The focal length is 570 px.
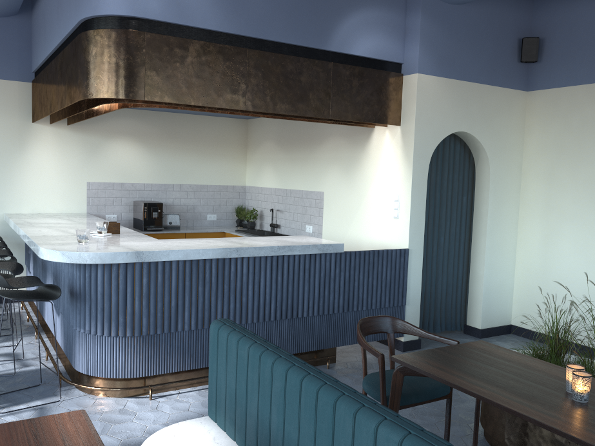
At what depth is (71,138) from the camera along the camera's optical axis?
723 cm

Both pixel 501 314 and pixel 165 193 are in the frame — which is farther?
pixel 165 193

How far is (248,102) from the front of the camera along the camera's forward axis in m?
4.72

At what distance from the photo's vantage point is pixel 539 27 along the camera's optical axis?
6064 mm

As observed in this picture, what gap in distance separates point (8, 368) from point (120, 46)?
9.15 feet

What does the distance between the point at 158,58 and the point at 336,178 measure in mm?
2765

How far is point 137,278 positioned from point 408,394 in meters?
2.09

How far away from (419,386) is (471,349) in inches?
15.6

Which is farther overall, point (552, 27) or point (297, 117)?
point (552, 27)

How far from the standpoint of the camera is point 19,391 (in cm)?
428

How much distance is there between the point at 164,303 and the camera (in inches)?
169

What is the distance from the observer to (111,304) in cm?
417

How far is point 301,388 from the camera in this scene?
2.12 metres

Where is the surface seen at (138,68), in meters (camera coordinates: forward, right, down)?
(4.24, -1.18, -1.14)

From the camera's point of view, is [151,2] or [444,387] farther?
[151,2]

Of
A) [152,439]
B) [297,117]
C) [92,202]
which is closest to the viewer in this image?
[152,439]

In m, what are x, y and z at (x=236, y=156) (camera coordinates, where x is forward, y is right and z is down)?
(8.42, -0.89, -0.97)

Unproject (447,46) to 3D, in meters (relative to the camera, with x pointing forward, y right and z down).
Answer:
(5.54, 1.46, -1.72)

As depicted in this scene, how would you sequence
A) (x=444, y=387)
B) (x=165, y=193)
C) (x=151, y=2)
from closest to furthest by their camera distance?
(x=444, y=387) < (x=151, y=2) < (x=165, y=193)

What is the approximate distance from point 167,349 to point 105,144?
13.1 ft

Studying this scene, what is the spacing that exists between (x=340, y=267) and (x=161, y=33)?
2435 mm

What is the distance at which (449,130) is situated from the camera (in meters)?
5.65

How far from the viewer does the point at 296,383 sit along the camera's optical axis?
2.14 meters
